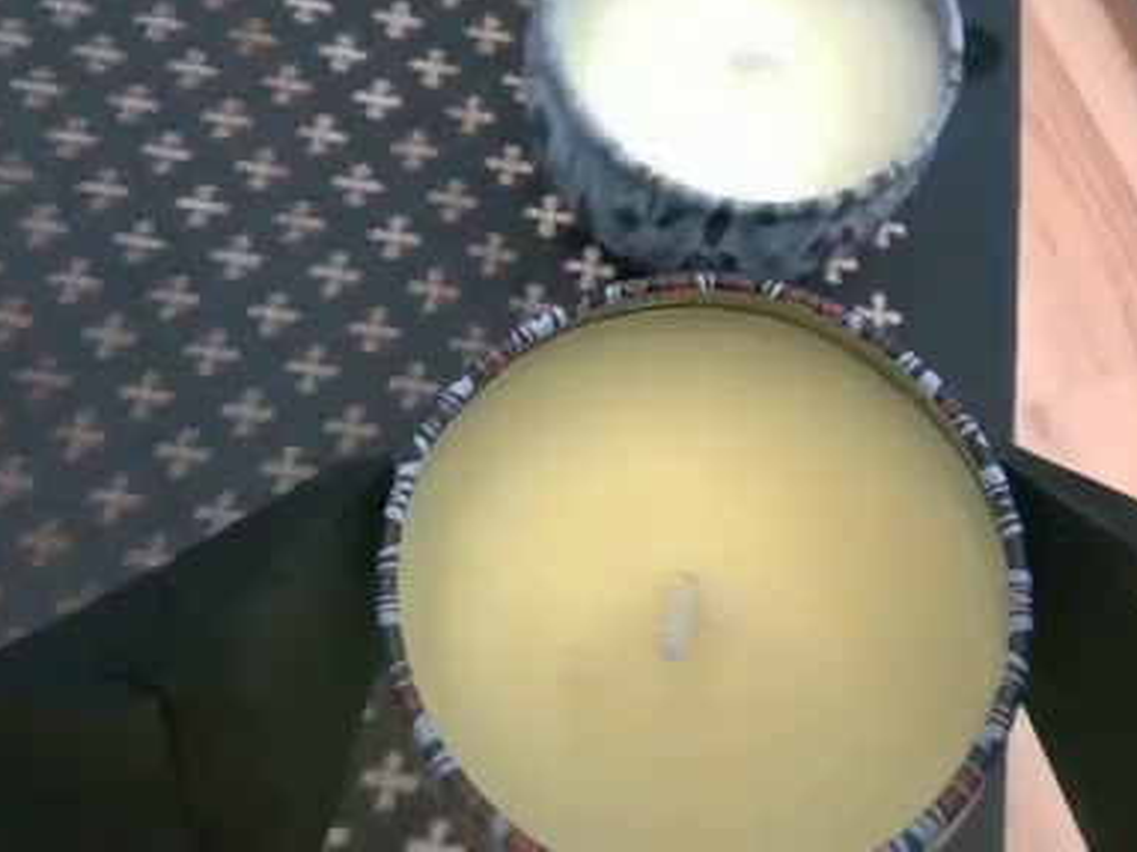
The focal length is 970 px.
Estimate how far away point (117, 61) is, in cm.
16.4
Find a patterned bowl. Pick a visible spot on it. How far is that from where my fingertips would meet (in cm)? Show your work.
Where the fingertips would meet: at (688, 487), depth ≈ 10.9 cm
Patterned bowl: at (680, 227), depth ≈ 13.0 cm
Ahead = object depth - fingertip depth = 13.0 - 10.9 = 2.1 cm
Right of the fingertips ≈ 0.1 cm
Down from the fingertips ≈ -3.1 cm
Total distance = √(ahead² + right² + down²) = √(2.1² + 0.1² + (-3.1)²) = 3.7 cm
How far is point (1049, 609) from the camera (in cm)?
9.0
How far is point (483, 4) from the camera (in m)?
0.17
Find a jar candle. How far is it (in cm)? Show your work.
Location: (745, 22)
Edges: (528, 61), (959, 61)
Size in pixels = 959 - 528 = 431 px
Actual size ≈ 5.9 cm
Distance from the camera = focal length · actual size / size in pixels = 970 · 5.9 / 431 = 13.3 cm
